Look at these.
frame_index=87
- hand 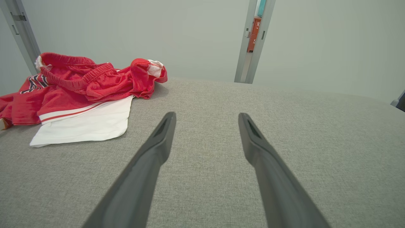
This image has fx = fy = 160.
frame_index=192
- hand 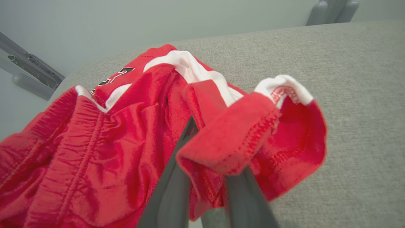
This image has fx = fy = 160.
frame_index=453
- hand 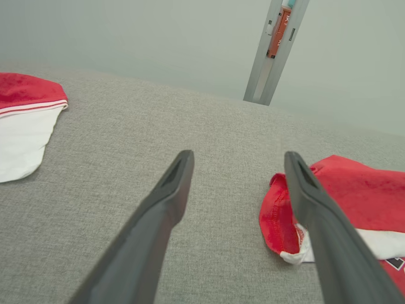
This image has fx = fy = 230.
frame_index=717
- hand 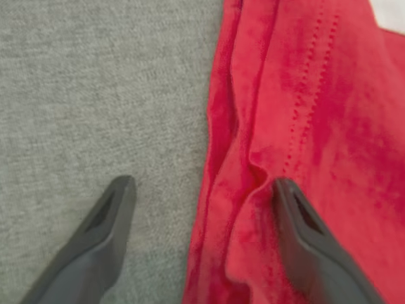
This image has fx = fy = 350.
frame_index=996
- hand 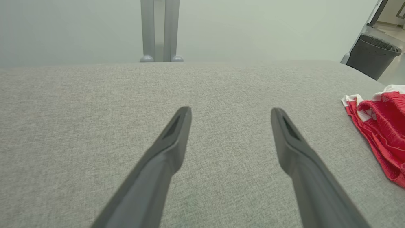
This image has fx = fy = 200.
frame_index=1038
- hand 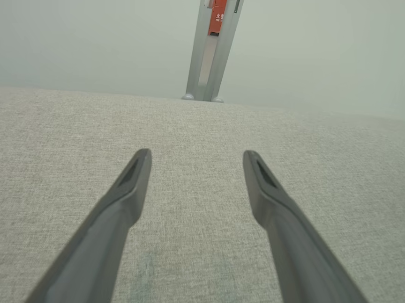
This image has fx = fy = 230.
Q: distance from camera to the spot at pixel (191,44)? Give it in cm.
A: 56.9 centimeters
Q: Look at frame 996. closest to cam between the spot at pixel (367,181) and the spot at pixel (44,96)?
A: The spot at pixel (367,181)
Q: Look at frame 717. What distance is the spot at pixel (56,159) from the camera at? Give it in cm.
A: 9.0 centimeters
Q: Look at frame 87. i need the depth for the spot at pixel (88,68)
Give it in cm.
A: 31.4 centimeters
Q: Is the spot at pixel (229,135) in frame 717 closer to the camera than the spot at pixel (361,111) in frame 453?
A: Yes
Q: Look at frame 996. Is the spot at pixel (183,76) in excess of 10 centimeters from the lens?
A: Yes
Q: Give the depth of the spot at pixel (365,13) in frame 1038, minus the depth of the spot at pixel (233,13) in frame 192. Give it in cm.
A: 18.8 centimeters
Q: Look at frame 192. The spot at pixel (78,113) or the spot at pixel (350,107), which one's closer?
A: The spot at pixel (78,113)
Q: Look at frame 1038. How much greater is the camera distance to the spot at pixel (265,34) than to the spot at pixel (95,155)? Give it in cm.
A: 38.7 centimeters
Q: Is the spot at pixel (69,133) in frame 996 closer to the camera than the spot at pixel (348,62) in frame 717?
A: No
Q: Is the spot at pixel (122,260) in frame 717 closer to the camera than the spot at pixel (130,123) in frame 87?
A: Yes
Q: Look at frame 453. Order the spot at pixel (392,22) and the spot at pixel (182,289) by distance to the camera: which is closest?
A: The spot at pixel (182,289)
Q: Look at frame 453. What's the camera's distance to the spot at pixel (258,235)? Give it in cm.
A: 20.3 centimeters
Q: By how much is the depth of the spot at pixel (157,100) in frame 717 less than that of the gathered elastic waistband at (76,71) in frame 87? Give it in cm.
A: 19.5 centimeters
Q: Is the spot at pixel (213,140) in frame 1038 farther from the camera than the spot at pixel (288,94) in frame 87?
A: No
